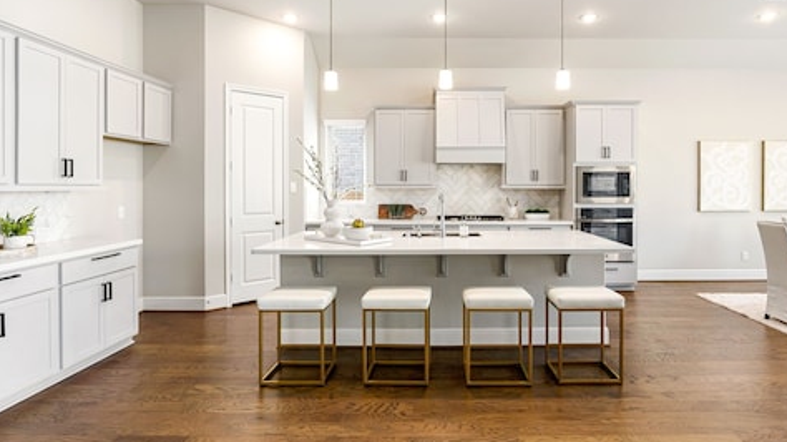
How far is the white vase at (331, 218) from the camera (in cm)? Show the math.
Edges: (337, 199), (329, 238)
Actual size ≈ 29.3 cm
Apparent size = sqrt((337 - 329)^2 + (238 - 199)^2) = 40 px
Focal length ≈ 490 px
Distance = focal length * actual size / apparent size = 490 * 29.3 / 40 = 358.9 cm
